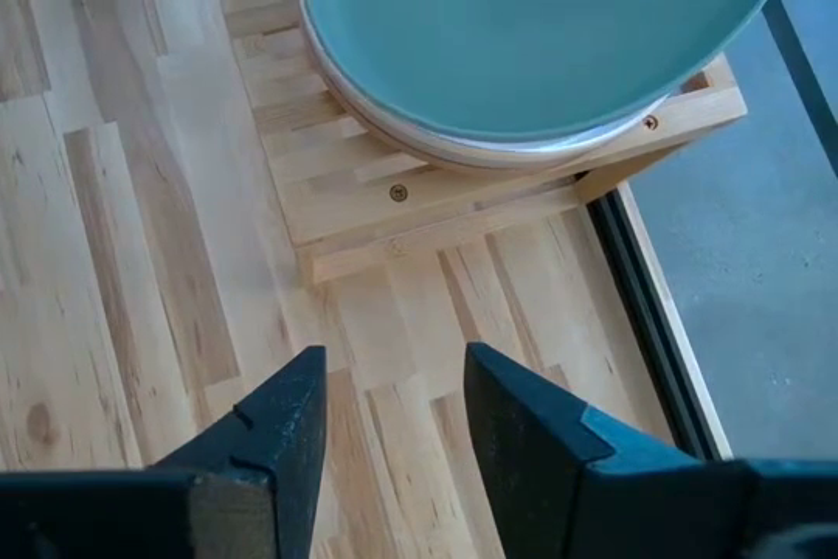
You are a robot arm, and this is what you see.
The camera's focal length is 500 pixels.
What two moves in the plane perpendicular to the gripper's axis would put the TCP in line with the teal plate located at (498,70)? right by 5.8 centimetres, up by 6.5 centimetres
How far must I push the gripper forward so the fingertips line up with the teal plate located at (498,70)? 15.7 centimetres
